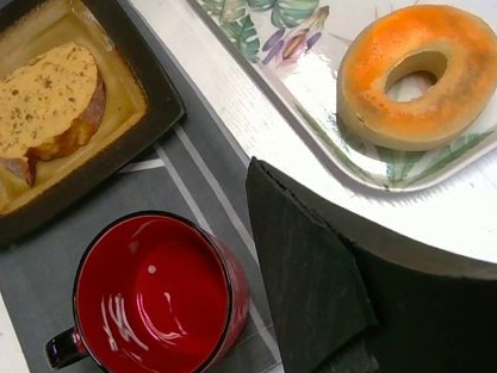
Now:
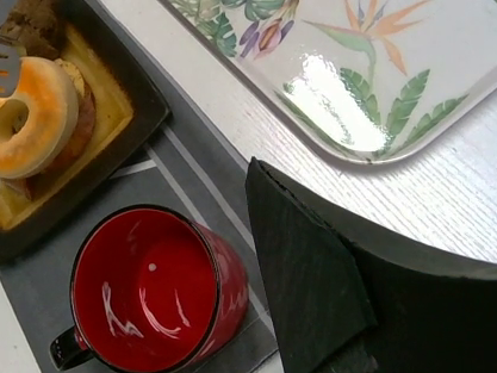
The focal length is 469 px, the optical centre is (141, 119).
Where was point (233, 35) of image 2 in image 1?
[256, 39]
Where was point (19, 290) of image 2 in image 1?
[10, 277]
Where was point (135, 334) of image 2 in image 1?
[131, 338]
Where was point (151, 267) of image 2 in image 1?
[151, 269]
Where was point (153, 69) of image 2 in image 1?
[170, 65]
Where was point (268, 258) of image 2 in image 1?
on the gripper
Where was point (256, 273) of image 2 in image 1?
[259, 287]
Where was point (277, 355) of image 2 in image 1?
[271, 371]
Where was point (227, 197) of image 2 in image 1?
[235, 206]
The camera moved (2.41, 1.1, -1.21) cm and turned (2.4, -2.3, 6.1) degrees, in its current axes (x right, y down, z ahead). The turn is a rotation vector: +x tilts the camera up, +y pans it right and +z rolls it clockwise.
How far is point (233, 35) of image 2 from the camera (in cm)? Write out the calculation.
Match in image 1: (256, 39)
Lens distortion: small
With the camera's turn undone = (256, 39) rotated by (-2.4, 2.3, -6.1) degrees = (267, 46)
Shift in x = 267 - 233 = 34 px
Pixels from centre = 267 - 141 = 126 px
Depth = (focal length × move right - pixels from centre × move ahead) / shift = (469 × 2.41 - 126 × (-1.21)) / 34 = (1130.29 - (-152.46)) / 34 = 1282.75 / 34 = 37.7 cm
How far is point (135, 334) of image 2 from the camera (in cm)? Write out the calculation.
Match in image 1: (131, 338)
Lens distortion: small
With the camera's turn undone = (131, 338) rotated by (-2.4, 2.3, -6.1) degrees = (175, 361)
Shift in x = 175 - 135 = 40 px
Pixels from centre = 175 - 141 = 34 px
Depth = (focal length × move right - pixels from centre × move ahead) / shift = (469 × 2.41 - 34 × (-1.21)) / 40 = (1130.29 - (-41.14)) / 40 = 1171.43 / 40 = 29.3 cm
